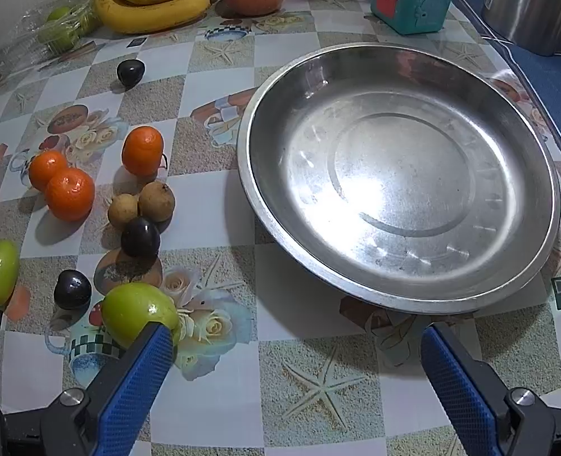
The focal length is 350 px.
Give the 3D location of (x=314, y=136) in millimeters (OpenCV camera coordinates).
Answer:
(26, -70, 259)

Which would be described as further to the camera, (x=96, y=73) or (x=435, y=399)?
(x=96, y=73)

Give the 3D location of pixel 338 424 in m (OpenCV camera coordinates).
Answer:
(0.031, 0.107, 0.166)

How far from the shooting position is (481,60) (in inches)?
12.24

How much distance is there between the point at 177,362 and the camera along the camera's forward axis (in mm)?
187

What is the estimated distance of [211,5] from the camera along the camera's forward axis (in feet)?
1.290

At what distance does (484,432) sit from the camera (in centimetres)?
6.0

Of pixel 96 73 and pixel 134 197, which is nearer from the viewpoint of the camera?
pixel 134 197

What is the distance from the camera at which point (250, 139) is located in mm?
222

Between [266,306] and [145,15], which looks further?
[145,15]

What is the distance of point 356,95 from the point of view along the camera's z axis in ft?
0.915

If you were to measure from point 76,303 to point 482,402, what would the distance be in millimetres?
222

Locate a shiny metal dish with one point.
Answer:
(399, 289)

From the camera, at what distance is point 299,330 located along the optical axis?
0.634 feet

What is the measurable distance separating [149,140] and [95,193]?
69 mm

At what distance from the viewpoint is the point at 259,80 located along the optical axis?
0.297 meters

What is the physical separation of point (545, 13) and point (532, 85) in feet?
0.434

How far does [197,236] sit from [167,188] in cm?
3.9
